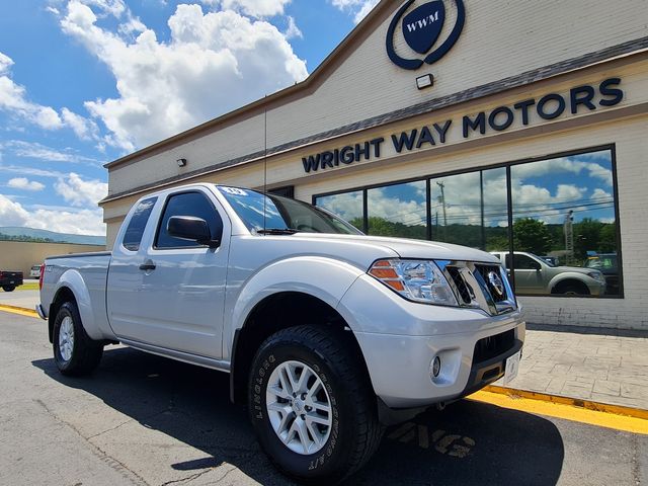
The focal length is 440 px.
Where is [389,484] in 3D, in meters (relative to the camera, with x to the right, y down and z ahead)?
(0.38, 1.40, 2.56)

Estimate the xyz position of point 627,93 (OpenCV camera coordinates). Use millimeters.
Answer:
(4827, -2377, 7016)

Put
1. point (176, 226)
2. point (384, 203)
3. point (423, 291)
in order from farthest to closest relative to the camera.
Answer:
point (384, 203), point (176, 226), point (423, 291)

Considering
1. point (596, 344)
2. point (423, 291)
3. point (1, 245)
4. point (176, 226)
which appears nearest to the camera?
point (423, 291)

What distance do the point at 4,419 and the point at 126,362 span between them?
6.55 feet

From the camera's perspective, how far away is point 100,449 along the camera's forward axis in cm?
305

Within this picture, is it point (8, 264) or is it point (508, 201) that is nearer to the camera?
point (508, 201)

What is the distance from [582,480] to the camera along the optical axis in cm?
257

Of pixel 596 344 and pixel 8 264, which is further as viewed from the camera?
pixel 8 264

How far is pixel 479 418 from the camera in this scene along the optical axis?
3.55 meters

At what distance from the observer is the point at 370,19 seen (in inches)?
422

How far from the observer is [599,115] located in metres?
7.23

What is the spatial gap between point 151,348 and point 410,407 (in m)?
2.49

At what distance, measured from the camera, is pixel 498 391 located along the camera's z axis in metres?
4.20

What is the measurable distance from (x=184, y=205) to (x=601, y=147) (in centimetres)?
696

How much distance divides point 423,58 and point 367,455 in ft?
30.7

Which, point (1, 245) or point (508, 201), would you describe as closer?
point (508, 201)

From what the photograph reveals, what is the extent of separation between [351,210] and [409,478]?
8.67m

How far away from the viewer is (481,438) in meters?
3.17

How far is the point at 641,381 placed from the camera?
4297 millimetres

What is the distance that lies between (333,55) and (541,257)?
23.7ft

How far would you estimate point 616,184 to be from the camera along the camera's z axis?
7273mm

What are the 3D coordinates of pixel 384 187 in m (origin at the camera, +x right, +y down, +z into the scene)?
(1.41, -1.29, 10.30)
